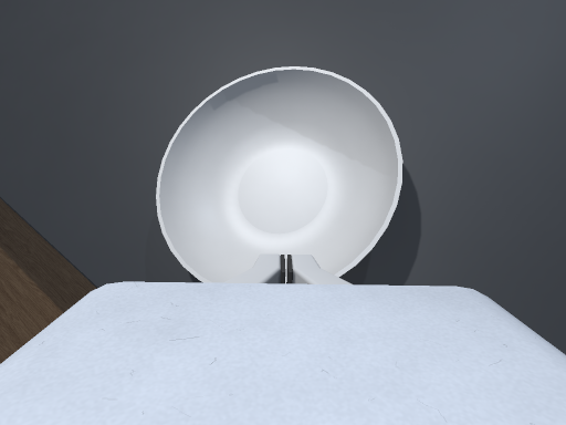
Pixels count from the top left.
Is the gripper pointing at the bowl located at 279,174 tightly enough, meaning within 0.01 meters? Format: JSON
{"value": false}
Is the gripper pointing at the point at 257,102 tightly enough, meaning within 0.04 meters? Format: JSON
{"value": false}
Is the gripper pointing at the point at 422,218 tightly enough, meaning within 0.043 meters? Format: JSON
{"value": false}
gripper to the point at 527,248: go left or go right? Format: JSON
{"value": "right"}
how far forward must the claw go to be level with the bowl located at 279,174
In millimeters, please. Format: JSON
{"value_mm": 161}
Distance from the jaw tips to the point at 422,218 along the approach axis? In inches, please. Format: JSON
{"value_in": 4.6}
